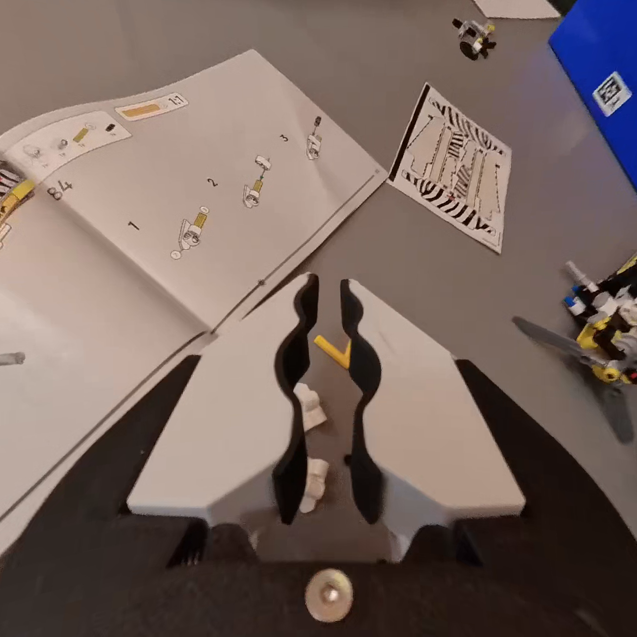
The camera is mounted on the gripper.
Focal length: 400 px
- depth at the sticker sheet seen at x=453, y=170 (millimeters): 327
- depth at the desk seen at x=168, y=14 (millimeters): 265
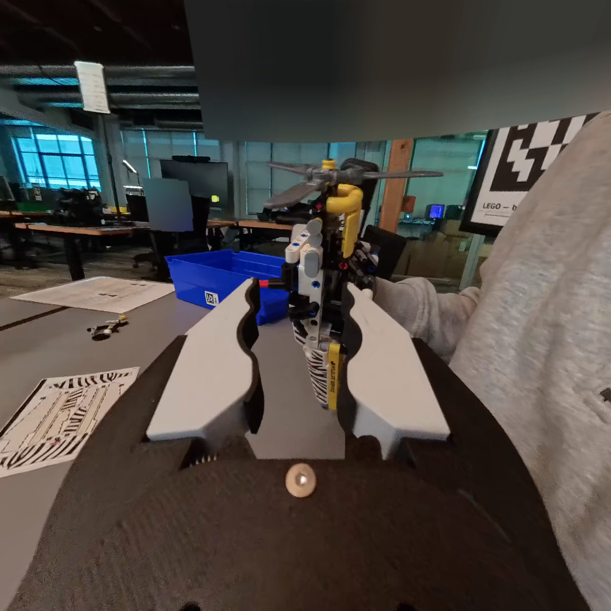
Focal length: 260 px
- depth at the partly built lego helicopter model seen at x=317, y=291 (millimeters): 165
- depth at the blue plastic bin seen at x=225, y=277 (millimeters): 509
